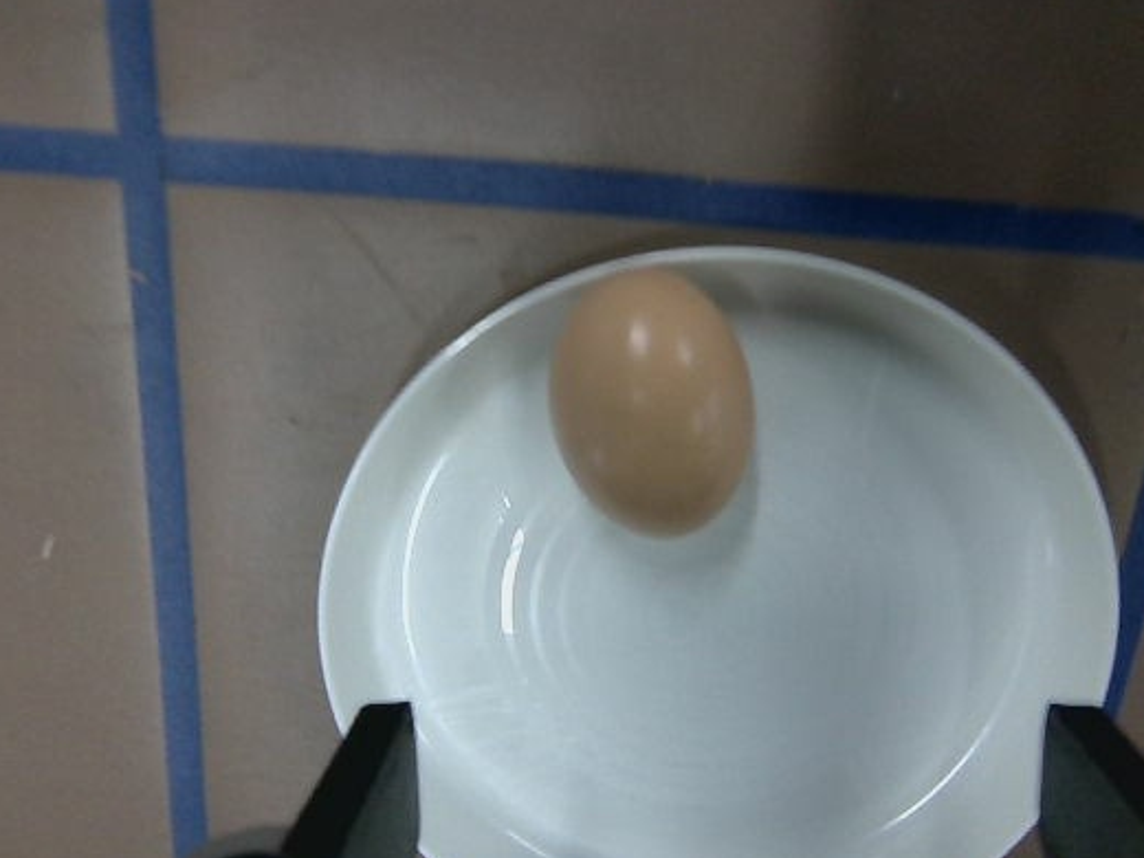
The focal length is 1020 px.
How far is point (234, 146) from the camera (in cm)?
21.8
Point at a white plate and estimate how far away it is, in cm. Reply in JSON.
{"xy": [969, 705], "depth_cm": 25.1}
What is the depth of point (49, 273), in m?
0.23
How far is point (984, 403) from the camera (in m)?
0.22
